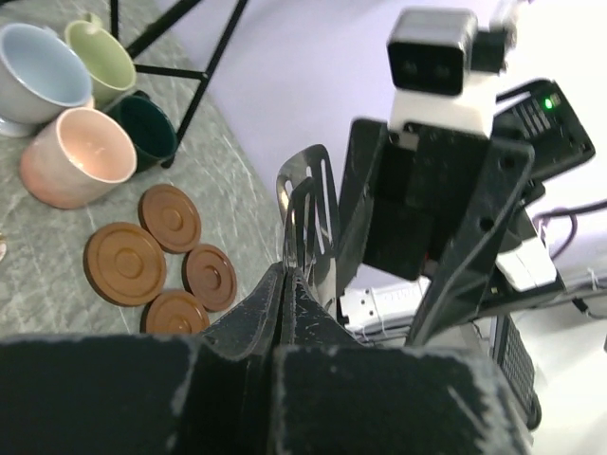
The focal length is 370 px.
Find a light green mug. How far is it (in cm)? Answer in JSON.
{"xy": [110, 65], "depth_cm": 48.1}
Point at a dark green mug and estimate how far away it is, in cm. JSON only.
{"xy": [148, 127], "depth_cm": 50.8}
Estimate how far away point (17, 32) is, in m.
0.356
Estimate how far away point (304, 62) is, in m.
0.744
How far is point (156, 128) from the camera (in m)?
0.508
